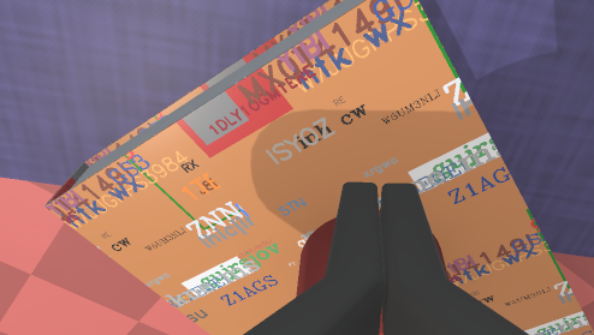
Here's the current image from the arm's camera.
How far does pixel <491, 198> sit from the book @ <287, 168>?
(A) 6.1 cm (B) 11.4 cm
(A) 6.1 cm
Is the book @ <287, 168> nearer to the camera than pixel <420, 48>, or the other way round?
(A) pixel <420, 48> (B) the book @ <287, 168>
(A) pixel <420, 48>
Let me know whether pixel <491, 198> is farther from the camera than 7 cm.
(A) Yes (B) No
(A) Yes
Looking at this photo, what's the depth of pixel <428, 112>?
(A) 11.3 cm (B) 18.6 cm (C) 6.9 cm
(A) 11.3 cm
